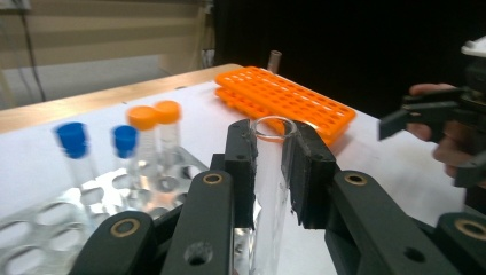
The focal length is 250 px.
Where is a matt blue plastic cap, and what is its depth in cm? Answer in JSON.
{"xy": [125, 133], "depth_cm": 16.5}
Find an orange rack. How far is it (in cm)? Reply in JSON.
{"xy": [256, 92], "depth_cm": 44.4}
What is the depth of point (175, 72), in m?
1.935
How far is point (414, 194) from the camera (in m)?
0.352
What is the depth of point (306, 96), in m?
0.457
